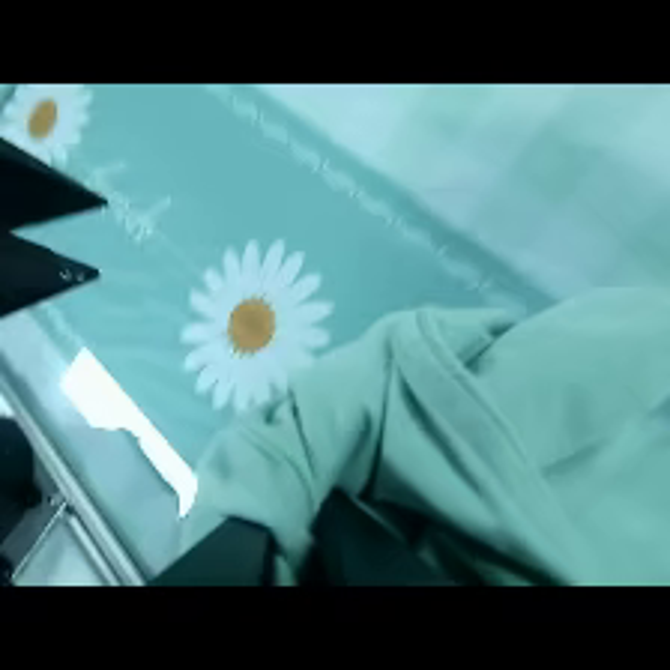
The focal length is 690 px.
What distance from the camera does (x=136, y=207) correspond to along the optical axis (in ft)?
1.760

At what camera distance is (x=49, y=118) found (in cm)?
61.0

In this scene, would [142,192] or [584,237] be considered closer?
[584,237]

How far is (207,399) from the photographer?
478 millimetres

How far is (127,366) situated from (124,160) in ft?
0.563

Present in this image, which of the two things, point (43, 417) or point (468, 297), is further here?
point (43, 417)

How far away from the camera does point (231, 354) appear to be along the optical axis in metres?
0.473

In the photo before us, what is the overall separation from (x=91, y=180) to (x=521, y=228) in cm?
35.2

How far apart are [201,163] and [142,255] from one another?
0.083 metres

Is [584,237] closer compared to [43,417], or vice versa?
[584,237]

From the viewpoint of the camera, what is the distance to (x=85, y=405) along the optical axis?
53.9cm

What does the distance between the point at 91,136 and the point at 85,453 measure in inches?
10.44

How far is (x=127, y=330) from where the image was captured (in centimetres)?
52.0

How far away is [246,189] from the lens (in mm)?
489

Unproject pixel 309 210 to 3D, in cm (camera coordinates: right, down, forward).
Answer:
(1.3, -10.9, 46.2)

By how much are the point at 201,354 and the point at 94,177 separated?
195 millimetres

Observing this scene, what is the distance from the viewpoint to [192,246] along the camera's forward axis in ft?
1.665

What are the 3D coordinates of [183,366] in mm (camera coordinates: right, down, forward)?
(-77, -4, 491)

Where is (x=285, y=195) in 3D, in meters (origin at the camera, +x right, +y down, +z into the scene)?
(-0.004, -0.122, 0.473)

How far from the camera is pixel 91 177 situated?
0.567 m
